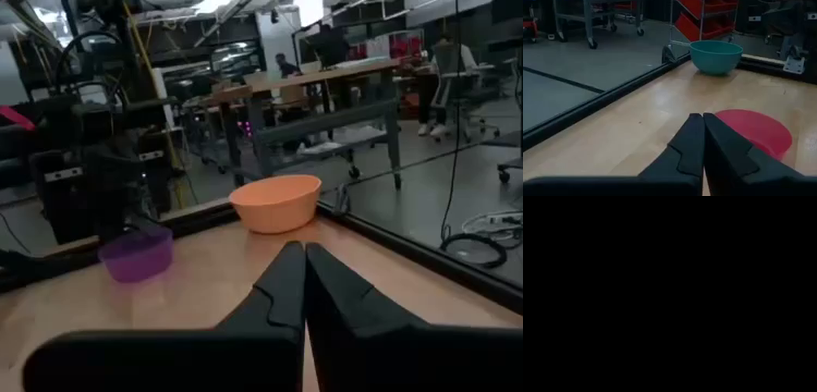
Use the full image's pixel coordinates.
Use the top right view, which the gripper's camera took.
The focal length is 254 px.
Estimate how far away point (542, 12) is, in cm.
351.5
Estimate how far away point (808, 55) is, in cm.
67.9
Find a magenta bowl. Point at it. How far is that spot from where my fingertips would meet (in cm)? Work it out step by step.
Where the fingertips would meet: at (705, 125), depth ≈ 11.0 cm
Magenta bowl: at (755, 132), depth ≈ 40.6 cm
Forward = object depth − fingertip depth = 40.6 − 11.0 = 29.6 cm
Right of the fingertips ≈ 10.7 cm
Down from the fingertips ≈ 6.3 cm
Straight-line distance = √(forward² + right² + down²) = √(29.6² + 10.7² + 6.3²) = 32.1 cm
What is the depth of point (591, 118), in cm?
44.6
